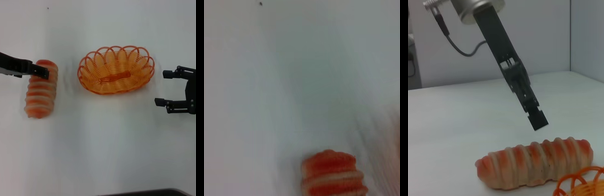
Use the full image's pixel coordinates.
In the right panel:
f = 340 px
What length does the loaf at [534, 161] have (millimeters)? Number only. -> 145
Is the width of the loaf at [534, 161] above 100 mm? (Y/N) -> N
